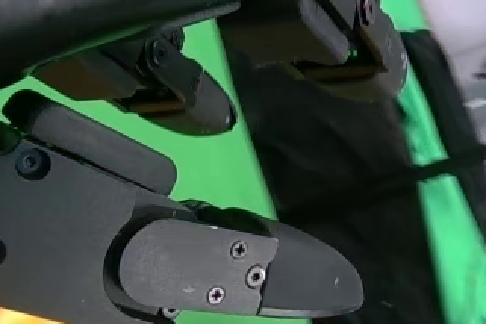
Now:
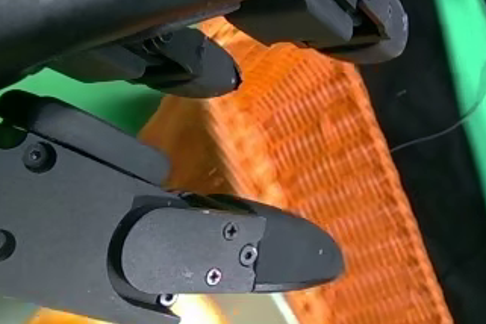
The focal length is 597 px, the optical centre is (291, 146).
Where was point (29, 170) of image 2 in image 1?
on the gripper
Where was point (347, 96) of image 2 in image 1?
out of view
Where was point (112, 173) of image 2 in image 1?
on the gripper
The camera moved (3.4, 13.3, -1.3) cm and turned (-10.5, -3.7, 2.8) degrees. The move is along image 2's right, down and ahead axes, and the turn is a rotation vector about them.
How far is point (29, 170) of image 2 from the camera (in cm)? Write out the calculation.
Match in image 1: it moves with the camera, so can't triangulate
Depth by eye: about 8.3 cm
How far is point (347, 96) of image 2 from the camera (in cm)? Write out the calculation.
Match in image 1: out of view, so can't triangulate
Depth by eye: about 43.7 cm
